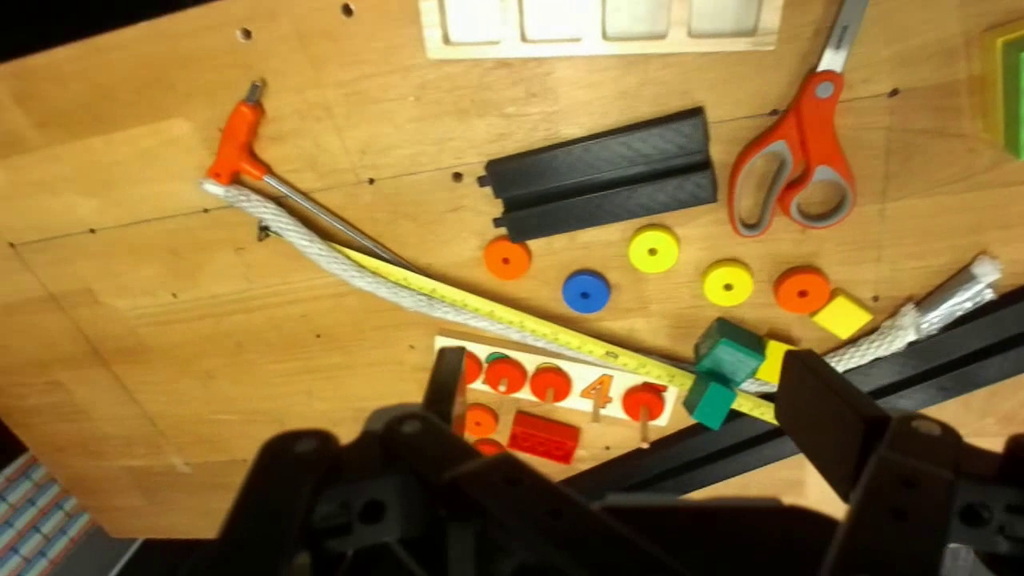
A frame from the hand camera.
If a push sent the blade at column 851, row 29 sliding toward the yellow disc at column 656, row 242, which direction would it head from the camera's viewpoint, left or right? left
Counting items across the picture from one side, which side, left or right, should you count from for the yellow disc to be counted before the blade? left
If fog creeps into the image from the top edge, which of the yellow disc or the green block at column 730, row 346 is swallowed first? the yellow disc
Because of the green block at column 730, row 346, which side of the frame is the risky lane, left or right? right
